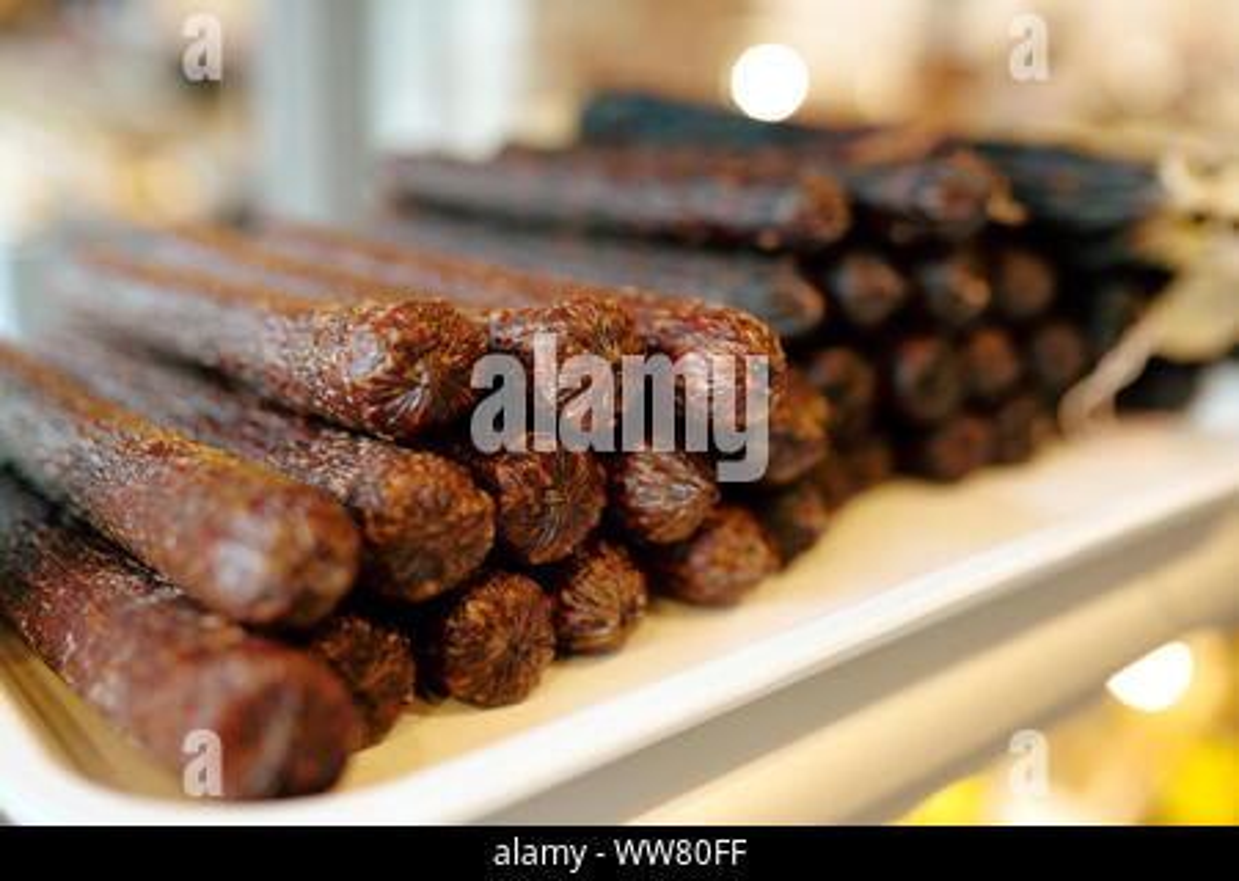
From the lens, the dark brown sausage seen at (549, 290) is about 57.3 centimetres away.
